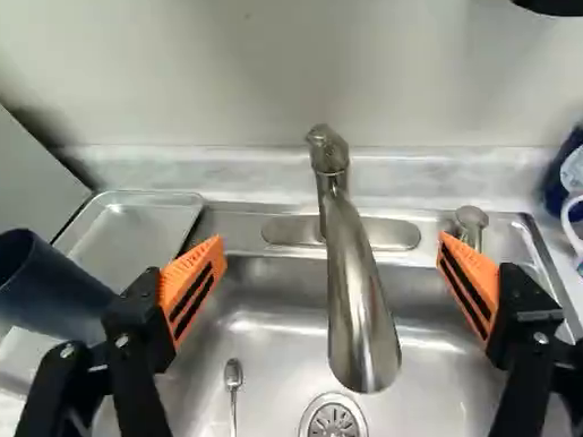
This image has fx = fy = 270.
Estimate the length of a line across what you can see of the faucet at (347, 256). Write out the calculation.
Actual span ≈ 23.8 cm
Endpoints: (326, 126), (371, 393)
Span in pixels = √((371 - 326)² + (393 - 126)²) = 271 px
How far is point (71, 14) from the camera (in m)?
0.338
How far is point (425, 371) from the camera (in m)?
0.475
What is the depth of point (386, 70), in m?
0.351
